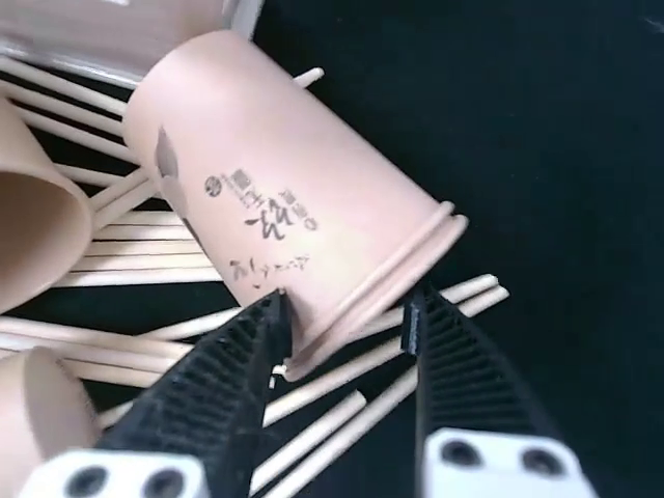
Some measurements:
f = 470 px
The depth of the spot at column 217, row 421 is 8.8 centimetres.
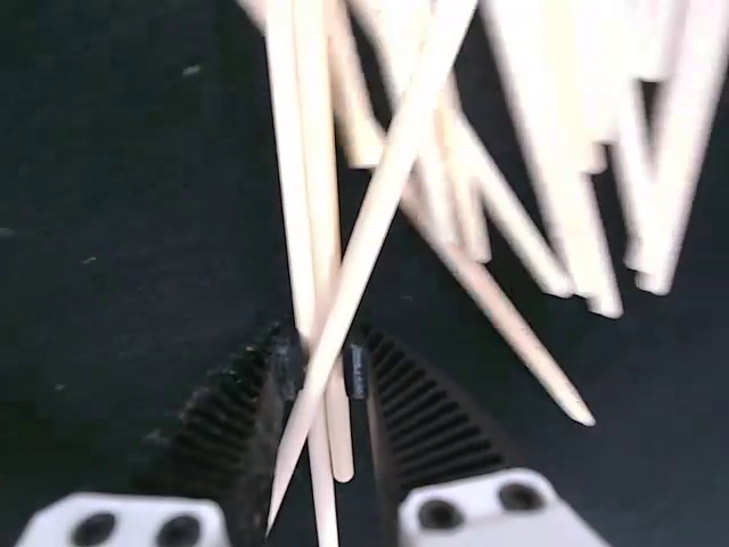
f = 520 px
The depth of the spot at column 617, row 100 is 13.2 centimetres.
